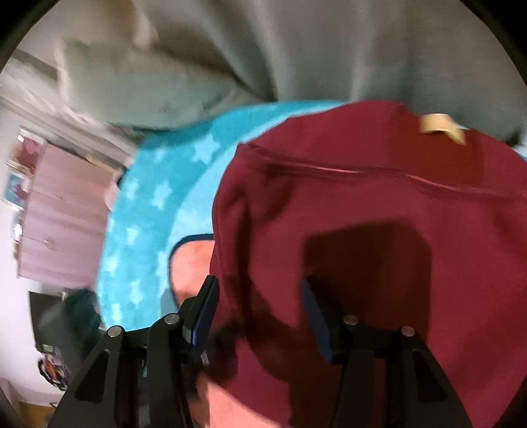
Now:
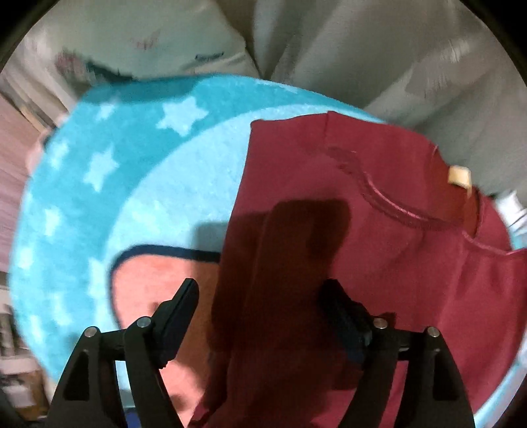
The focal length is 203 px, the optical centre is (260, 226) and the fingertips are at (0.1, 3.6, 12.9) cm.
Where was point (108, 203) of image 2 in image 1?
[167, 215]
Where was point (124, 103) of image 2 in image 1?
[169, 147]
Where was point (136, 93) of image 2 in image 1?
[176, 138]
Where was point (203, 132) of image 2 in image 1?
[218, 158]
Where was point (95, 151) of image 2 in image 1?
[156, 184]
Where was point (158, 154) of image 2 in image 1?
[194, 179]
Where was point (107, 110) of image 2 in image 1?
[160, 154]
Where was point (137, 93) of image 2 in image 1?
[177, 138]
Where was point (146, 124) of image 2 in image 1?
[185, 160]
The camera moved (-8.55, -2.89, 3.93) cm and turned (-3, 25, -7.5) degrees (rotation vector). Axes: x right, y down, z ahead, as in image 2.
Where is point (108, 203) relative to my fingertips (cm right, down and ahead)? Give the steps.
Same point in image 1: (167, 215)
Lens distortion: too large to triangulate
Depth by eye ≈ 13.7 cm
Right of the camera ≈ -13.0 cm
Down from the camera ≈ -2.0 cm
From the fingertips = (right, down, depth) − fingertips = (-13.0, -2.0, 13.7) − (0.1, 3.6, 12.9) = (-13.1, -5.6, 0.8) cm
Would the fingertips close on that exact spot? no
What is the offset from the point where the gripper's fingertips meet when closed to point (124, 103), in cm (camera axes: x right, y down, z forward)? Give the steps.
Same point in image 1: (169, 147)
Lens distortion: too large to triangulate
Depth by eye ≈ 16.8 cm
Right of the camera ≈ -16.3 cm
Down from the camera ≈ -14.7 cm
From the fingertips = (right, down, depth) − fingertips = (-16.3, -14.7, 16.8) − (0.1, 3.6, 12.9) = (-16.4, -18.3, 3.9) cm
Would the fingertips close on that exact spot? no
